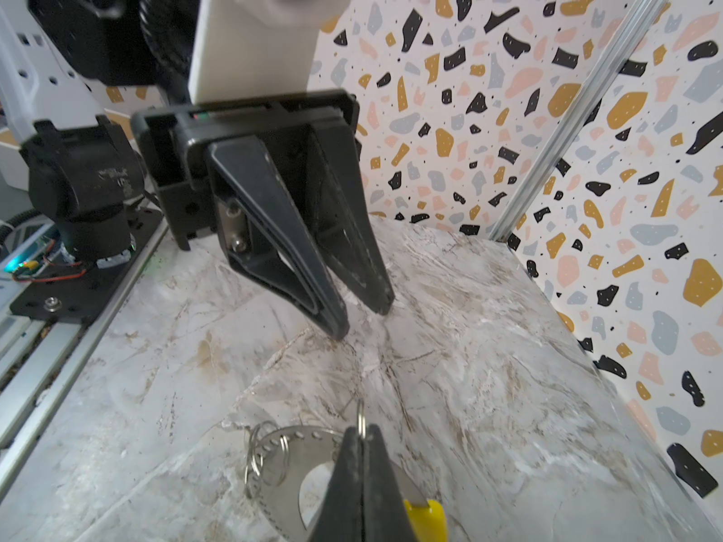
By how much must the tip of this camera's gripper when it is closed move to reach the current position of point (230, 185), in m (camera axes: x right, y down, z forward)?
(-0.051, -0.081, 0.025)

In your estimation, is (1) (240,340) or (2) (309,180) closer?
(2) (309,180)

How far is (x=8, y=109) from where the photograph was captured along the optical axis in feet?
0.868

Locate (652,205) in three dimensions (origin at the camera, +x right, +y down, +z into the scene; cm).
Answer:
(48.9, -10.3, 50.8)

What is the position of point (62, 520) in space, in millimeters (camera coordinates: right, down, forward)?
(-213, 166, 217)

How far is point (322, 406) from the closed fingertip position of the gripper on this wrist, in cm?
25.6

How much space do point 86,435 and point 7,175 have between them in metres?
0.382

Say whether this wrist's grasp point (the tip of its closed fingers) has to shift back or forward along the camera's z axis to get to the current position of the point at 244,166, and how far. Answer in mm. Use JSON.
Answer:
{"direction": "forward", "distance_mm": 20}

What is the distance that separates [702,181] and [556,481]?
0.465 m

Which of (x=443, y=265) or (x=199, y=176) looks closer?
(x=199, y=176)

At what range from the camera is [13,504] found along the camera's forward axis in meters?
0.215

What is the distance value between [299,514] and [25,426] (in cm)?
23.2

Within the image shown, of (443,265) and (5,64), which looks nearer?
(5,64)

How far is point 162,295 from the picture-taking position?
1.217ft

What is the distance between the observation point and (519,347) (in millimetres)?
502

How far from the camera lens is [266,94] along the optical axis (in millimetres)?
137

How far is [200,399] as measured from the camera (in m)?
0.300

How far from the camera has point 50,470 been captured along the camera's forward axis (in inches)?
9.18

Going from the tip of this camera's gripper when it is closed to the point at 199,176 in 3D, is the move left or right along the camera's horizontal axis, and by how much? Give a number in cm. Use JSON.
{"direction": "left", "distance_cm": 6.3}

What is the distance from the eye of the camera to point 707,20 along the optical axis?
0.468 meters

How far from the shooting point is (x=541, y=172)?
71.5 cm

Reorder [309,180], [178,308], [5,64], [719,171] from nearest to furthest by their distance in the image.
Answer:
[309,180] < [5,64] < [178,308] < [719,171]

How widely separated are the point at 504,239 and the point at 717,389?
479 millimetres

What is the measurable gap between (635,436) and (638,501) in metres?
0.101

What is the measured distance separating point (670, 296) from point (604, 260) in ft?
0.381

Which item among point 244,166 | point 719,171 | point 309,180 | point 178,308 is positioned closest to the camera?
point 244,166

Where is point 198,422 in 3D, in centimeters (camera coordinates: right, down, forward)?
(-15.3, 13.2, 28.6)
